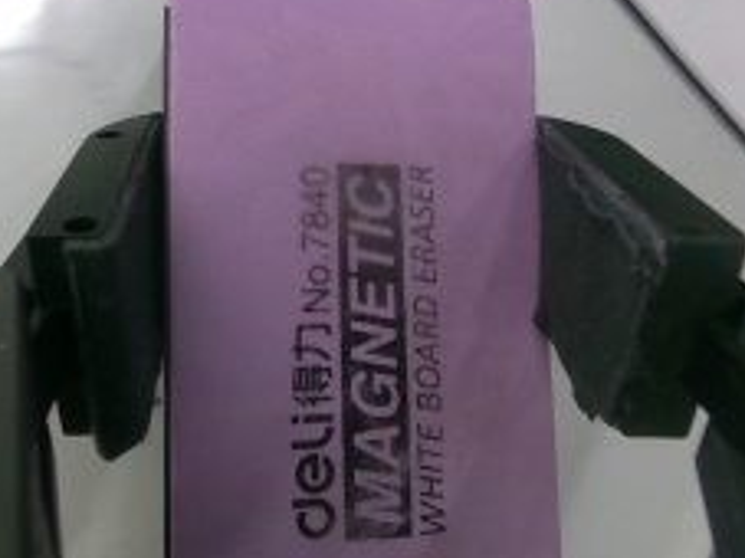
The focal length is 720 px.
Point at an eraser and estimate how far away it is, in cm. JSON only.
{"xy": [362, 503], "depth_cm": 9.6}
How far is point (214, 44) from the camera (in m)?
0.10
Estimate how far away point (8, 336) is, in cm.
7.0
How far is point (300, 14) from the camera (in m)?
0.10
